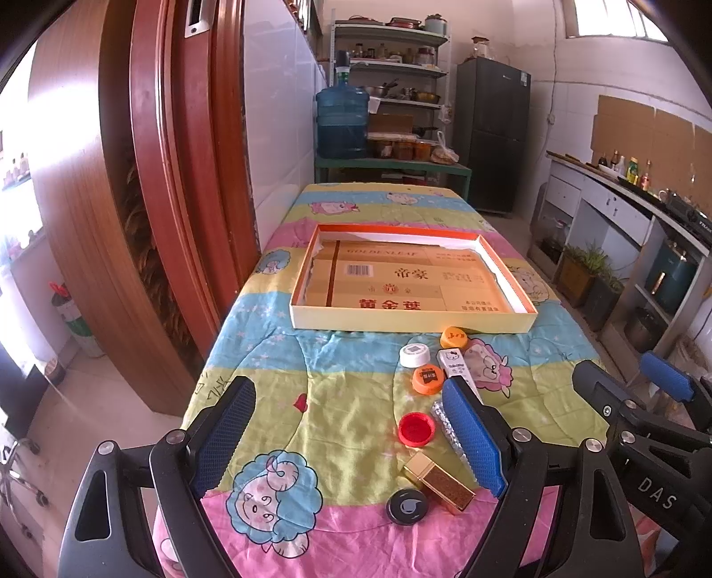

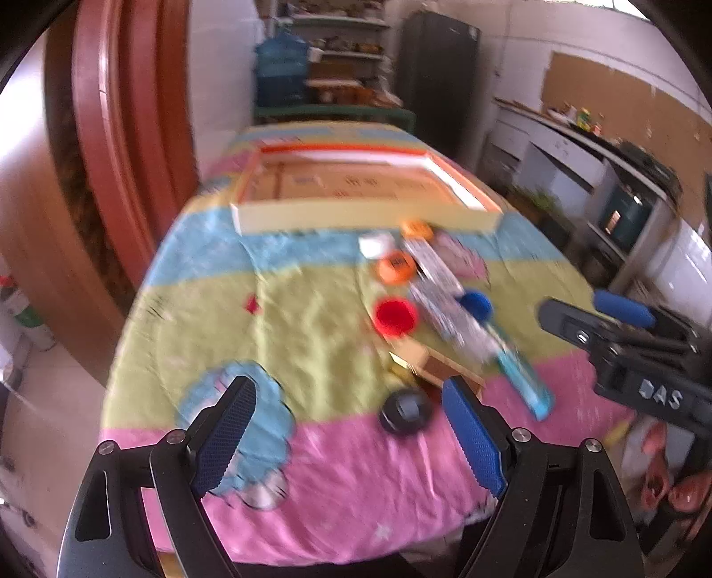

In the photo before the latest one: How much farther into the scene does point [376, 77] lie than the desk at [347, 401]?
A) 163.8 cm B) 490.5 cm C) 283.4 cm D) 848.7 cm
A
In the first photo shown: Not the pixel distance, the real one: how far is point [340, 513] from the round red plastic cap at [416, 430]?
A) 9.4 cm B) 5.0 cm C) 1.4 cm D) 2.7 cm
A
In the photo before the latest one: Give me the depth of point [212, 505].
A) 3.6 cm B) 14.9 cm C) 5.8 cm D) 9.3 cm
B
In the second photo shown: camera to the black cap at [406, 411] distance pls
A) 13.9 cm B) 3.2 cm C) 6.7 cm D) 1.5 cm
A
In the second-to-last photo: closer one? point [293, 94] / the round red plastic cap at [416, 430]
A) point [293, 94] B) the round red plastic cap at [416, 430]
B
